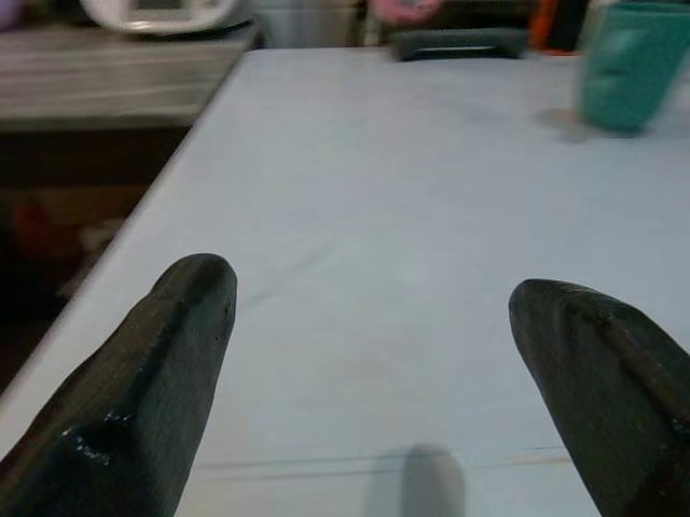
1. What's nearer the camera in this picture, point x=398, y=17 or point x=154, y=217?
point x=154, y=217
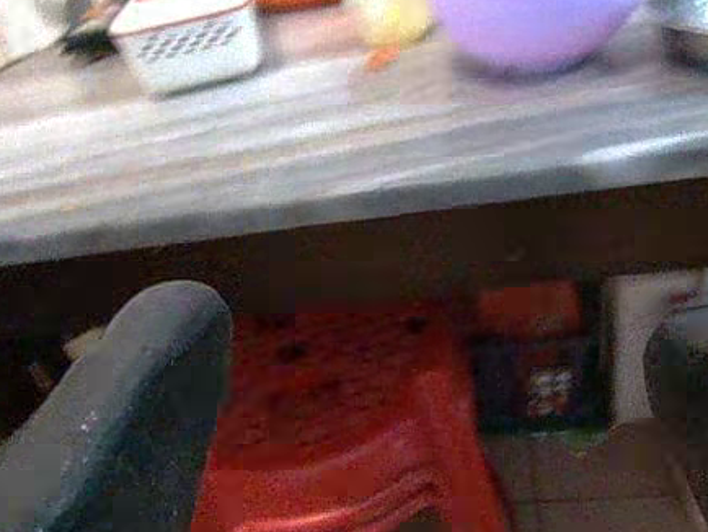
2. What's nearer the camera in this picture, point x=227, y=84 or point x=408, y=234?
point x=408, y=234
